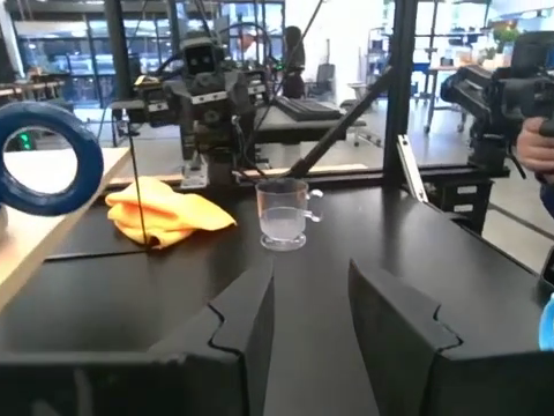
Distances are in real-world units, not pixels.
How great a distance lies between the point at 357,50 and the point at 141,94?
14.486ft

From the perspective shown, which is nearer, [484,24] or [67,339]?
[67,339]

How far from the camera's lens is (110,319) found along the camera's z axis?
1.271ft

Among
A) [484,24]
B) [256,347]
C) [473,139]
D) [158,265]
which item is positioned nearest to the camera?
[256,347]

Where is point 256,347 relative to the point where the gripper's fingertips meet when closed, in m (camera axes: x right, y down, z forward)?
(-0.015, 0.007, -0.037)

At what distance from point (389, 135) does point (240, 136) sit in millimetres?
316

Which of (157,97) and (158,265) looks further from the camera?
(157,97)

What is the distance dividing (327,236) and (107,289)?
1.004ft

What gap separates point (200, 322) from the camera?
67mm

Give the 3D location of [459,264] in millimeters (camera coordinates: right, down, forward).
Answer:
(236, 72, 478)

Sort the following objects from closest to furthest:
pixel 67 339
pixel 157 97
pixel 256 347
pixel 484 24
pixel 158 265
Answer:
1. pixel 256 347
2. pixel 67 339
3. pixel 158 265
4. pixel 157 97
5. pixel 484 24

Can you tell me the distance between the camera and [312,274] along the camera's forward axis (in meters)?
0.463

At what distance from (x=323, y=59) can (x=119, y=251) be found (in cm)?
442.0

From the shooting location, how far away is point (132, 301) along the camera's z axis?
418 mm

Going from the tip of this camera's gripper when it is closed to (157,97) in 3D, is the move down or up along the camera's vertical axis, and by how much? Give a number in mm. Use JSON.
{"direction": "up", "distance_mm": 181}

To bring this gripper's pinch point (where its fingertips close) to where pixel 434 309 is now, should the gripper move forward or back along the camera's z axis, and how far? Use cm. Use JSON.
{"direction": "back", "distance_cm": 3.7}

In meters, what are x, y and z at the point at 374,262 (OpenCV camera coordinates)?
(0.127, 0.072, 0.487)

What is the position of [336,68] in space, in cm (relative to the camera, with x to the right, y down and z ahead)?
(71.7, -167.9, 451.4)

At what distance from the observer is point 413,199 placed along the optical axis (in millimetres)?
707

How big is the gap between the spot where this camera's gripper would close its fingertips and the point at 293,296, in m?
0.321

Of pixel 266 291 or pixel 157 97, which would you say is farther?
pixel 157 97

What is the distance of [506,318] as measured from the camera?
1.226ft

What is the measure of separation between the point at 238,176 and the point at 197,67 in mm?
263

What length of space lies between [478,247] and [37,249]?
0.518 meters

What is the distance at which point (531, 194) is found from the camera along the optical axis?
3302 mm

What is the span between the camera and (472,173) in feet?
2.761

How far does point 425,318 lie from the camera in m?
0.069
